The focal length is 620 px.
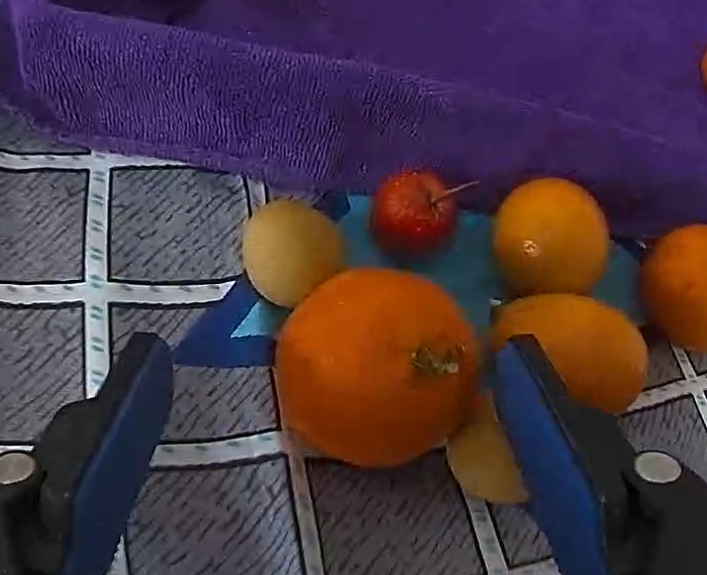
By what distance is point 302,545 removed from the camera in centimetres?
12.1

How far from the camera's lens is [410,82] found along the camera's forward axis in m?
0.14

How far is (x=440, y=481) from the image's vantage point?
139mm

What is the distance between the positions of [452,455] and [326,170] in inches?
3.09

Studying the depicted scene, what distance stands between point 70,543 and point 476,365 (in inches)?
3.28

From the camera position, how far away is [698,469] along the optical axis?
158mm

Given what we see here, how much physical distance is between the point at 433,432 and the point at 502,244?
63mm

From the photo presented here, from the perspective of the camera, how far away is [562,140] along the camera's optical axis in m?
0.16

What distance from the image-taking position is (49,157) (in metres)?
0.15

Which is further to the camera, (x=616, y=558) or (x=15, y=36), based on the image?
(x=15, y=36)

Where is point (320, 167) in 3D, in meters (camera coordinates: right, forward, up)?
(-0.009, 0.159, 0.031)

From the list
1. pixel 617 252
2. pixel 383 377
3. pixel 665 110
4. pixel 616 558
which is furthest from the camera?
pixel 665 110

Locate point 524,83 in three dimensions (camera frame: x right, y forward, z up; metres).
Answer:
(0.063, 0.211, 0.072)

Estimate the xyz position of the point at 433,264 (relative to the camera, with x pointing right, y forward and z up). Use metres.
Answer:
(0.021, 0.166, 0.006)

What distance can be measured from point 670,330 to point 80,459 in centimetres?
16.1

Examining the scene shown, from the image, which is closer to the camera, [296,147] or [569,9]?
[296,147]

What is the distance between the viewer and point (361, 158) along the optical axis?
15.8 cm

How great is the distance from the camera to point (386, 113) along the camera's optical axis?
0.15 meters

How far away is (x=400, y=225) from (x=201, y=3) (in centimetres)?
10.4

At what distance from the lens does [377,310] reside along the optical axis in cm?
11.8

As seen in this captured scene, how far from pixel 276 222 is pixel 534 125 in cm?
7.3

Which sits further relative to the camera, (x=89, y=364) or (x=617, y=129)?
(x=617, y=129)

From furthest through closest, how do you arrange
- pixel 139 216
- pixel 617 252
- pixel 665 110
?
pixel 665 110
pixel 617 252
pixel 139 216
